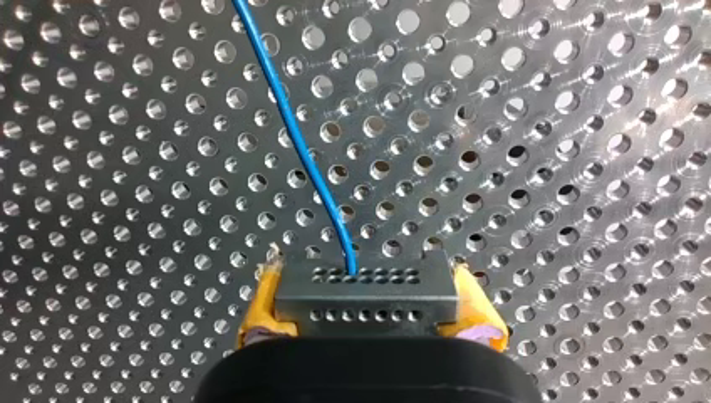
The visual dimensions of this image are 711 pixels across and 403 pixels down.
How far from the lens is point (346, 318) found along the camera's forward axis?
0.117 metres

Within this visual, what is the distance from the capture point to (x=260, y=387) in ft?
0.251

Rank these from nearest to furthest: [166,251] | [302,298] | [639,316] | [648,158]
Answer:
1. [302,298]
2. [648,158]
3. [639,316]
4. [166,251]

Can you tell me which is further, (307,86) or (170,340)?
(170,340)

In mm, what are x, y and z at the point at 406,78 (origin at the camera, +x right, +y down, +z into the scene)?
(21, -58, 213)

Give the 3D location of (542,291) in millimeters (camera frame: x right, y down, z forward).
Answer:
(89, 36, 243)

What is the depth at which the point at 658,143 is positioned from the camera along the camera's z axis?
0.208m

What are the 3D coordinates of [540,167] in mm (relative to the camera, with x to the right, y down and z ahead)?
(79, -21, 219)

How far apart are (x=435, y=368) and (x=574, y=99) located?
0.543 feet

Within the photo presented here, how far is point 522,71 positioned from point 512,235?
7.3cm

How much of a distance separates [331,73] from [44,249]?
18.9cm

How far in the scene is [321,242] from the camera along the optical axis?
0.249m

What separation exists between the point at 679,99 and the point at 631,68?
0.024 meters

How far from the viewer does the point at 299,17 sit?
0.689 ft

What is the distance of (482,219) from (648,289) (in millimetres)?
83

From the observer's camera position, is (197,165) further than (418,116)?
Yes

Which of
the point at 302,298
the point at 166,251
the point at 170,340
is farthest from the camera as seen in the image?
the point at 170,340

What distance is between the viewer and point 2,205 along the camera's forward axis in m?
0.270

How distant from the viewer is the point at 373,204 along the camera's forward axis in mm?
237

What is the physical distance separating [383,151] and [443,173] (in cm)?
2.9

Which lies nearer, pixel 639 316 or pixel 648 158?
pixel 648 158

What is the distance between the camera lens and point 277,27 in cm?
21.3

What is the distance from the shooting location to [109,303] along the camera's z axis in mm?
286
